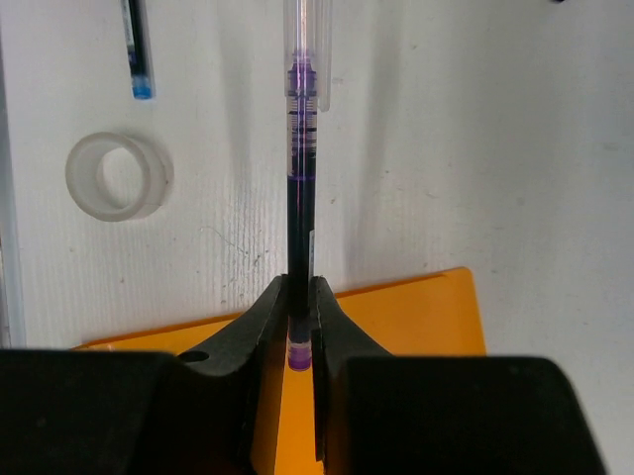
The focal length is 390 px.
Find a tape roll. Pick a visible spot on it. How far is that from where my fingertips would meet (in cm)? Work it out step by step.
Where the fingertips would meet: pixel (300, 286), depth ≈ 14.9 cm
Tape roll: pixel (86, 155), depth ≈ 23.4 cm
Ahead = object depth - fingertip depth = 23.4 - 14.9 = 8.5 cm
Right of the fingertips ≈ -13.4 cm
Down from the fingertips ≈ -7.0 cm
Straight-line distance = √(ahead² + right² + down²) = √(8.5² + (-13.4)² + (-7.0)²) = 17.3 cm
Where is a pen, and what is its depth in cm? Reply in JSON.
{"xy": [307, 17], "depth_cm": 11.6}
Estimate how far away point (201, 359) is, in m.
0.072
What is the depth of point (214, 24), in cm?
23.0
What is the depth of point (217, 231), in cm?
24.0
